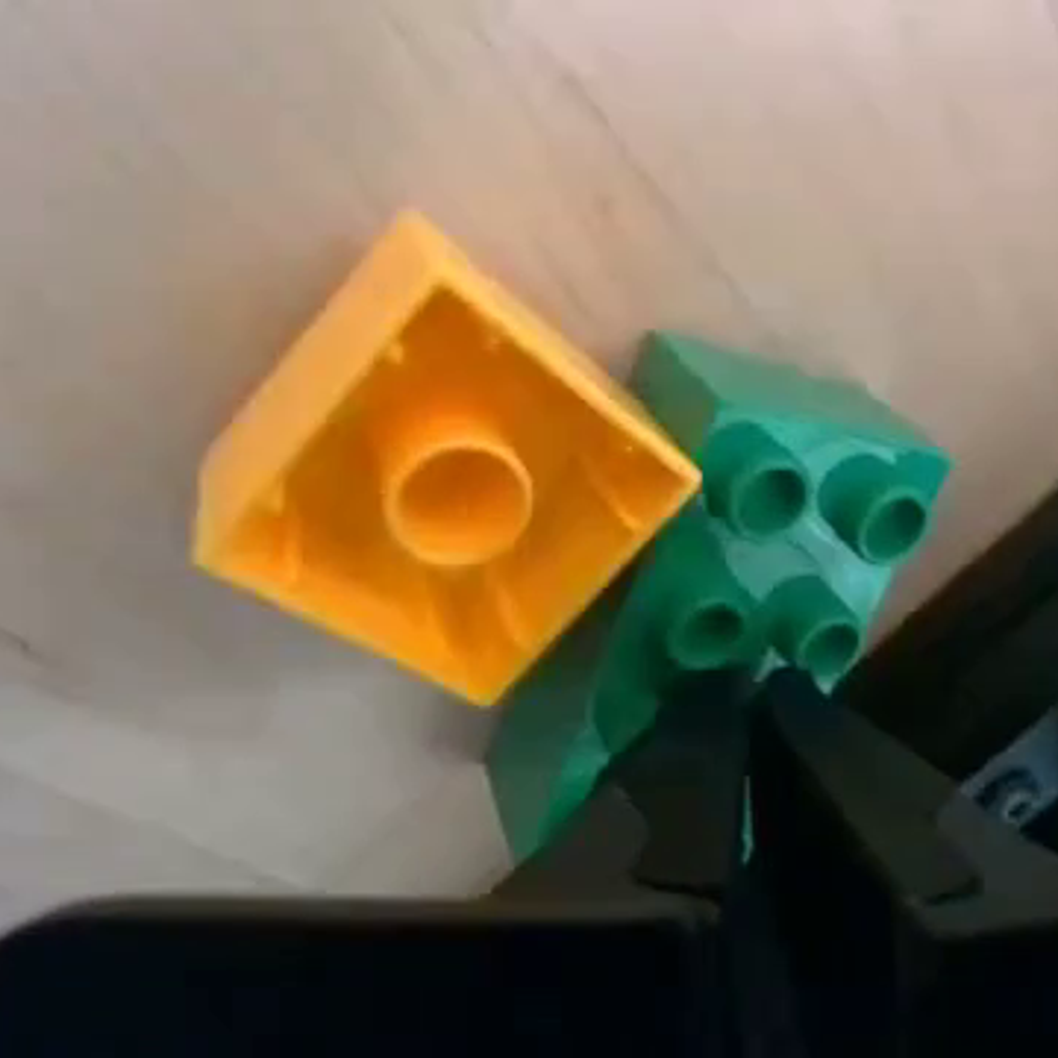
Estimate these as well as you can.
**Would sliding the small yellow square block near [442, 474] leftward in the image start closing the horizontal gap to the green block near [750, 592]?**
No.

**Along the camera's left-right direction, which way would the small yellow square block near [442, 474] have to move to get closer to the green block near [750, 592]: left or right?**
Right.

